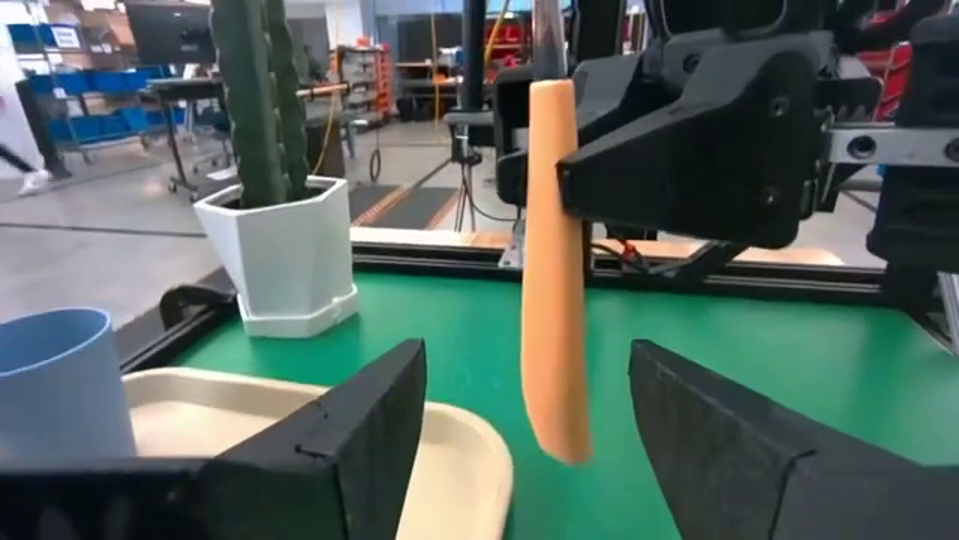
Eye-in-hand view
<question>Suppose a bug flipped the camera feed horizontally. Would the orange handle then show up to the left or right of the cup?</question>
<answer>left</answer>
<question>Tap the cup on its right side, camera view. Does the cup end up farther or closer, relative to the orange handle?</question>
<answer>farther</answer>
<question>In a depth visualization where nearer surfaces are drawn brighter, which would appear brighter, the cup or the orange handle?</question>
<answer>the orange handle</answer>
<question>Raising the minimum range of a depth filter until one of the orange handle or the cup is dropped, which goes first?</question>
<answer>the orange handle</answer>
